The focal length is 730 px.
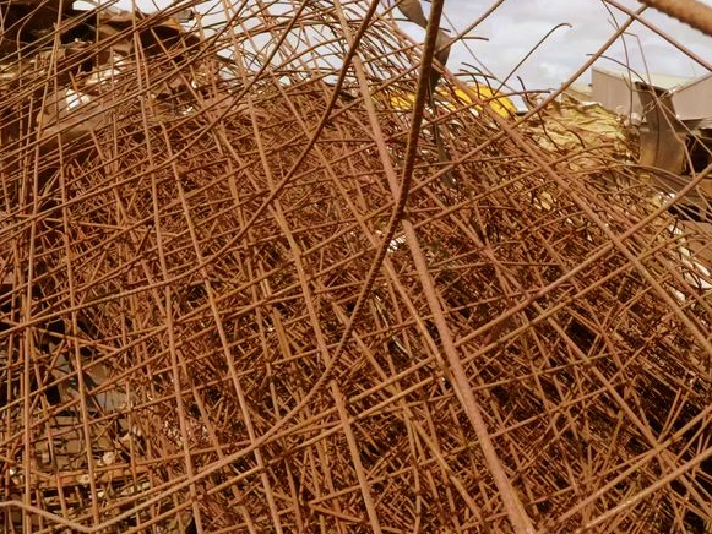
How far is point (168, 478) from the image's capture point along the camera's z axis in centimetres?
148

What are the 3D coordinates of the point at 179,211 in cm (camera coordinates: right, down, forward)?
(-36, -11, 144)

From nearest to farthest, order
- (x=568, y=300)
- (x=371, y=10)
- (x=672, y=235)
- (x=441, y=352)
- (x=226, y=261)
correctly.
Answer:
(x=371, y=10) < (x=568, y=300) < (x=441, y=352) < (x=226, y=261) < (x=672, y=235)

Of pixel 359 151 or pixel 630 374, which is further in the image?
pixel 630 374

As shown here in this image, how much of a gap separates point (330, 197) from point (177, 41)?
666 mm

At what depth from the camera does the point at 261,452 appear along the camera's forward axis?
3.82 feet

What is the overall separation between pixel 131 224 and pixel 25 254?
52 centimetres

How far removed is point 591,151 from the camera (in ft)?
6.89

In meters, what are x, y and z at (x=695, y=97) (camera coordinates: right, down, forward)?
(3.61, -1.85, 8.54)

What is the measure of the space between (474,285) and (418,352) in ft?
1.00

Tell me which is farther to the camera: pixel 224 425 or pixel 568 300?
pixel 224 425

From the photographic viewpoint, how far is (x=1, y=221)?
153 centimetres

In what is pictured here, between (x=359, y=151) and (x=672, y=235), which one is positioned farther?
(x=672, y=235)

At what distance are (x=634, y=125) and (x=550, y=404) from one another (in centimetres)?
290

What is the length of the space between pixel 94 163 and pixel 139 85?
47cm

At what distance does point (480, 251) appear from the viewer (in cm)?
165

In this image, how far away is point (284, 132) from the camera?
6.59ft

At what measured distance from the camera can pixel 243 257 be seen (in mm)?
1726

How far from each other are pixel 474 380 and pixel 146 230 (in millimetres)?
763

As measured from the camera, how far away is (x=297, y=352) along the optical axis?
163cm

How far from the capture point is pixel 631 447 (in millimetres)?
1994

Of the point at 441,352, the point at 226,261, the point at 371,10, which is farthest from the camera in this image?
the point at 226,261

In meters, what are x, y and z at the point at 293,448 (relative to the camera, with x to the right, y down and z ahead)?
(-0.09, 0.26, 1.06)
